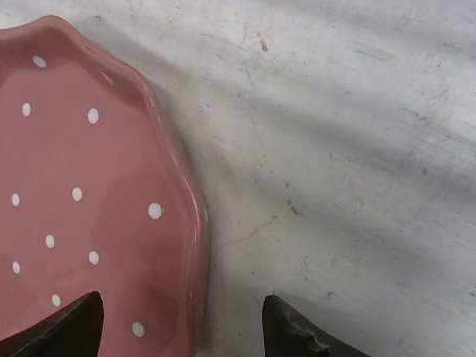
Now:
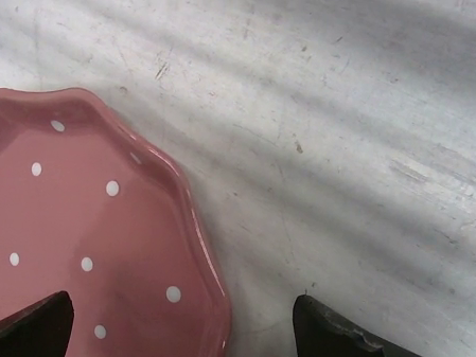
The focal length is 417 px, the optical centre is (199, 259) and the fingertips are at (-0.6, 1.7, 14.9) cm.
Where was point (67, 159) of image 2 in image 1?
[51, 95]
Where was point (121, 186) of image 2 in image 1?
[100, 113]
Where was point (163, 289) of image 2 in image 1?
[146, 208]
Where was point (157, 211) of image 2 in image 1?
[135, 131]
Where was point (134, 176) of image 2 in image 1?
[110, 99]
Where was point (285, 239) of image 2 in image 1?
[257, 143]
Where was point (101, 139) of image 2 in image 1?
[77, 66]
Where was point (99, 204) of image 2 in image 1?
[84, 135]
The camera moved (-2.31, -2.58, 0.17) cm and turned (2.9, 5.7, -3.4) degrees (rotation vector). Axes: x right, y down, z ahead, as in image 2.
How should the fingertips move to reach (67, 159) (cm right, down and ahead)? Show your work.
Same point in image 1: (51, 95)
Lens distortion: small
With the camera's turn undone = (51, 95) rotated by (-2.9, -5.7, 3.4) degrees = (16, 103)
Parallax in y = 103 - 159 = -56 px
Pixels from centre = 103 - 259 = -156 px
Depth = (focal length * move down - pixels from centre * move ahead) / parallax = (417 * (-2.58) - (-156) * 0.17) / (-56) = (-1075.86 - (-26.52)) / (-56) = -1049.34 / (-56) = 18.7 cm
Right of the camera = (x - centre x) * depth / focal length = (67 - 199) * 18.7 / 417 = -5.9 cm
Down from the camera = (y - centre y) * depth / focal length = (159 - 259) * 18.7 / 417 = -4.5 cm
From the fingertips = (right, down, depth) - fingertips = (-5.9, -4.5, 18.7) - (-0.6, 1.7, 14.9) = (-5.3, -6.2, 3.8) cm
Would closing now pinch that exact spot? no
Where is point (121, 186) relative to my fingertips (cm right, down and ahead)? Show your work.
Same point in image 1: (100, 113)
Lens distortion: small
With the camera's turn undone = (100, 113) rotated by (-2.9, -5.7, 3.4) degrees = (66, 126)
Parallax in y = 126 - 186 = -60 px
Pixels from centre = 126 - 259 = -133 px
Depth = (focal length * move down - pixels from centre * move ahead) / parallax = (417 * (-2.58) - (-133) * 0.17) / (-60) = (-1075.86 - (-22.61)) / (-60) = -1053.25 / (-60) = 17.6 cm
Right of the camera = (x - centre x) * depth / focal length = (121 - 199) * 17.6 / 417 = -3.3 cm
Down from the camera = (y - centre y) * depth / focal length = (186 - 259) * 17.6 / 417 = -3.1 cm
From the fingertips = (right, down, depth) - fingertips = (-3.3, -3.1, 17.6) - (-0.6, 1.7, 14.9) = (-2.7, -4.8, 2.7) cm
Would closing now pinch that exact spot? no
